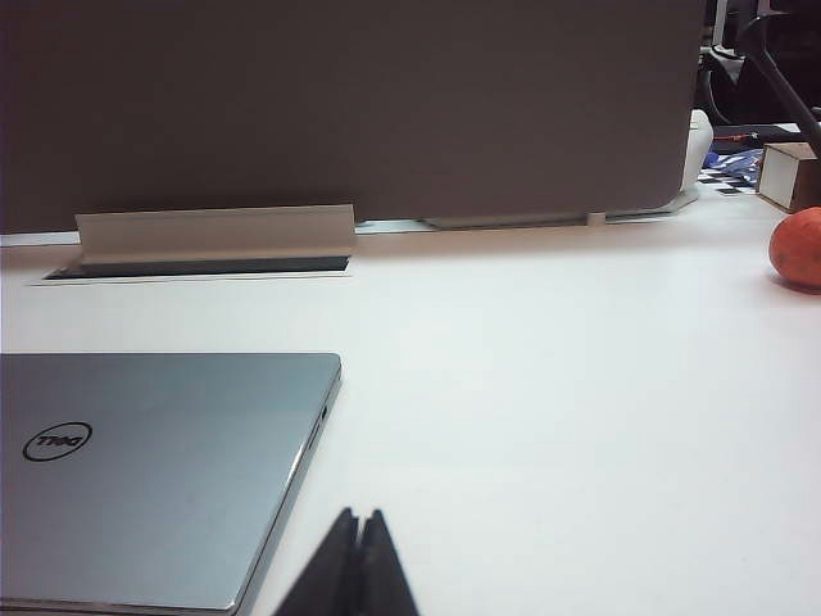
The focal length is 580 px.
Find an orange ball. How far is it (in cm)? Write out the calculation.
Pixel: (797, 238)
Endpoints: (795, 213), (795, 284)
Size in the image = 284 - 213 = 71 px
True size ≈ 6.9 cm
Distance from the camera = focal length · true size / size in the image = 580 · 6.9 / 71 = 56.4 cm
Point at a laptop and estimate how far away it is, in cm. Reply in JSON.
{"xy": [155, 467], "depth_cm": 34.9}
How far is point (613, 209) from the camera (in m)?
0.777
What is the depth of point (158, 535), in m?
0.302
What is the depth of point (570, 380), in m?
0.447
